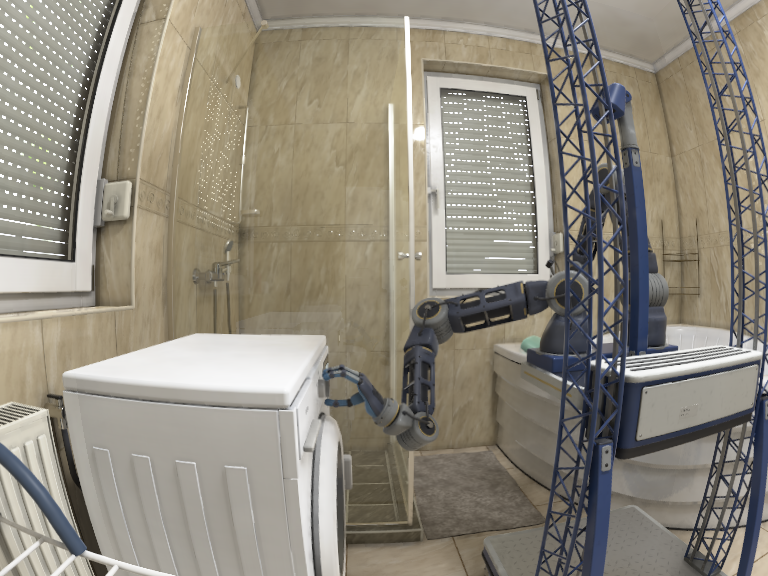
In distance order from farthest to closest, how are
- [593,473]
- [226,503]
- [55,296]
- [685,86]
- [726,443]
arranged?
[685,86] > [55,296] > [726,443] > [593,473] > [226,503]

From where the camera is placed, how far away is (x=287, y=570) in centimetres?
50.5

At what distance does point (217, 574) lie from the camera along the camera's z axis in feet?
1.627

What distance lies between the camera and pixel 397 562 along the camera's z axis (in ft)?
3.815

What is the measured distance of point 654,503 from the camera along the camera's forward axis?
1150 mm

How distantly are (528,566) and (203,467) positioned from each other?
3.027ft

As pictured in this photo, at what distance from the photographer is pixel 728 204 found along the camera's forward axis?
70.7 centimetres

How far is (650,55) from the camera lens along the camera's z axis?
2.147 meters

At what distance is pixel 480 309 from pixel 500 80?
6.860 feet

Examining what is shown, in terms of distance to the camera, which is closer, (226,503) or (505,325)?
(226,503)

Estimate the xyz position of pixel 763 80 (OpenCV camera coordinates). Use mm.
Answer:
(2182, -1193, 1309)

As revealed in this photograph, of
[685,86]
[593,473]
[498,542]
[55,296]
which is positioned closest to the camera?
[593,473]

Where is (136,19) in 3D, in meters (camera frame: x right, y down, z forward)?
(-0.899, -0.975, 1.016)

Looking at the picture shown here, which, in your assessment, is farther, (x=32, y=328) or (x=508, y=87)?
(x=508, y=87)

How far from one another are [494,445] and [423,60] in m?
2.406

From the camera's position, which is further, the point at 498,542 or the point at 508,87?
the point at 508,87

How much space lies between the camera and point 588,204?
0.678 meters

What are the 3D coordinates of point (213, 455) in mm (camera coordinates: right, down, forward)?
(-243, 239, 498)

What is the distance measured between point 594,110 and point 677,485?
53.04 inches

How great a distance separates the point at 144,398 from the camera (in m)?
0.493

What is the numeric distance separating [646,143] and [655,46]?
0.757m

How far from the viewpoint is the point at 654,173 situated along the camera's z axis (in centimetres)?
228.5

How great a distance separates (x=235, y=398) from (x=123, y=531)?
1.175ft
